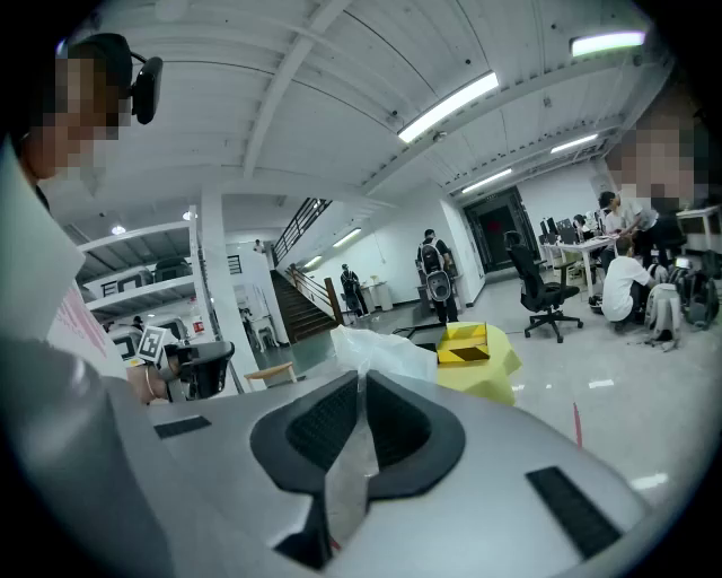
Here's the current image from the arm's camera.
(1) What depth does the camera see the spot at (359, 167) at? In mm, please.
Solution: 2458
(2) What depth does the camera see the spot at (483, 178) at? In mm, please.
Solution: 2901
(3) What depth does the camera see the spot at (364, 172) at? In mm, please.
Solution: 2616
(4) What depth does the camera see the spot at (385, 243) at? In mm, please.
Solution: 4423
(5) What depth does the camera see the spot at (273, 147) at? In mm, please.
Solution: 1558
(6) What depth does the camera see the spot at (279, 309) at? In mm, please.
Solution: 3556
